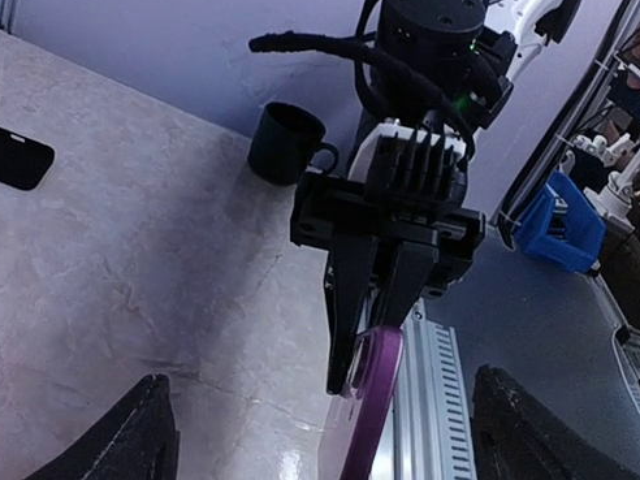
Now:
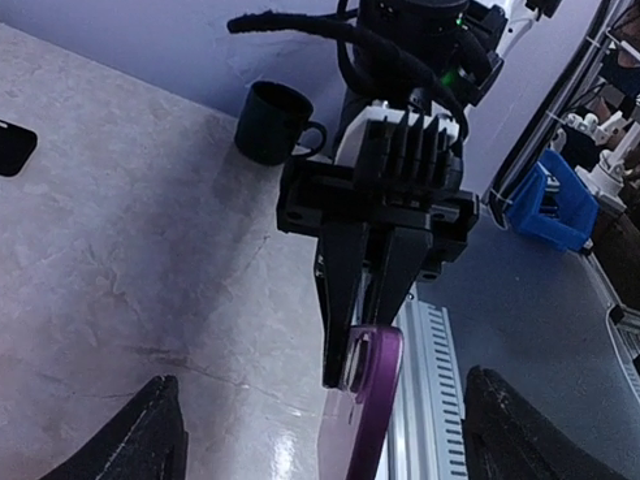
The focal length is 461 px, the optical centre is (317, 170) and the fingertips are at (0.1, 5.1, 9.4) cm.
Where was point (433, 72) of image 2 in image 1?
[443, 93]
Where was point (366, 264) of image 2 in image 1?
[373, 278]
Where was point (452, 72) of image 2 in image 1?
[464, 96]
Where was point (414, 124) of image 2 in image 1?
[422, 141]
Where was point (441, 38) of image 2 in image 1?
[454, 62]
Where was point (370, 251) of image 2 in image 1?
[377, 264]
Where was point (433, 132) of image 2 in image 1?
[440, 148]
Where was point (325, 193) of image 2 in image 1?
[337, 206]
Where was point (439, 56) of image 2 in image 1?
[451, 80]
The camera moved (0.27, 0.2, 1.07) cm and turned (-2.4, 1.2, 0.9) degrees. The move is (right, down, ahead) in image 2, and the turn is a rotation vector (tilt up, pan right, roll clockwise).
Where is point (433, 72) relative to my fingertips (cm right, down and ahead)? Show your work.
In image 1: (443, 93)
Lens distortion: small
Without the rotation = (443, 93) rotated by (2.4, -1.2, -0.9) degrees = (432, 72)
Shift in x = 432 - 433 = -1 px, too small to triangulate
Estimated depth: about 24.0 cm
Right of the camera: about 6.3 cm
Down from the camera: about -5.3 cm
From the fingertips = (right, down, depth) - fingertips = (6.3, -5.3, 24.0) - (0.1, 5.1, 9.4) = (6.2, -10.4, 14.6) cm
If I closed now, would that point be between the fingertips? no
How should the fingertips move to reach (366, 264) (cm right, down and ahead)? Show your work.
In image 1: (373, 278)
Lens distortion: small
Without the rotation = (373, 278) rotated by (2.4, -1.2, -0.9) degrees = (364, 257)
Shift in y = 257 - 264 = -7 px, too small to triangulate
Estimated depth: about 21.5 cm
Right of the camera = (x - centre x) * depth / focal length = (366 - 317) * 21.5 / 461 = 2.3 cm
Down from the camera = (y - centre y) * depth / focal length = (264 - 170) * 21.5 / 461 = 4.4 cm
From the fingertips = (right, down, depth) - fingertips = (2.3, 4.4, 21.5) - (0.1, 5.1, 9.4) = (2.2, -0.7, 12.1) cm
If I closed now, would that point be between the fingertips? no
